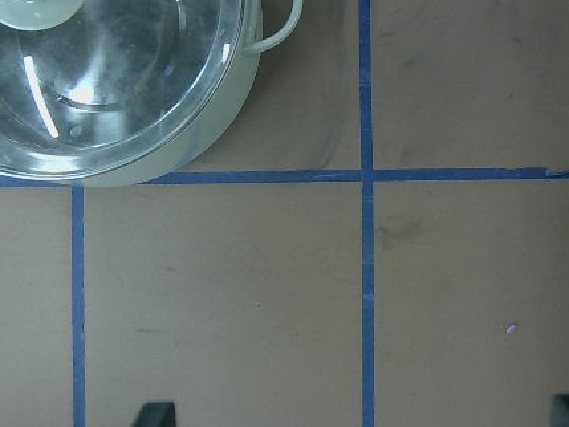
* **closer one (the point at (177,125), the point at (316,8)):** point at (177,125)
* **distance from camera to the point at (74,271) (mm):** 528
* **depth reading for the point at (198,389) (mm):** 531
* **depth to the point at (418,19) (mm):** 508
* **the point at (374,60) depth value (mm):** 511
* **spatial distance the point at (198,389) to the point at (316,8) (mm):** 337
